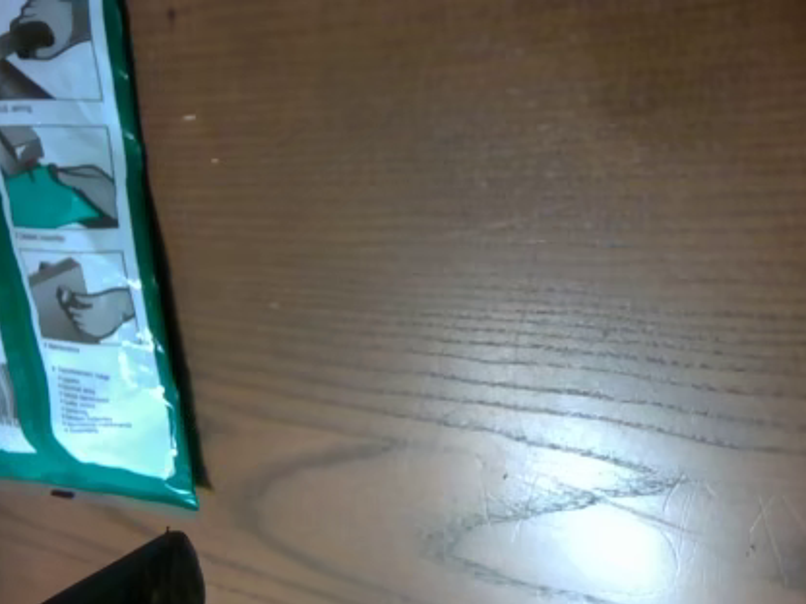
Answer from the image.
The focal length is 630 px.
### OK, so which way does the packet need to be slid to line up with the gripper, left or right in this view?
right

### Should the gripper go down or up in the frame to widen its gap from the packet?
down

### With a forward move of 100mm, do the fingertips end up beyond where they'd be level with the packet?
nope

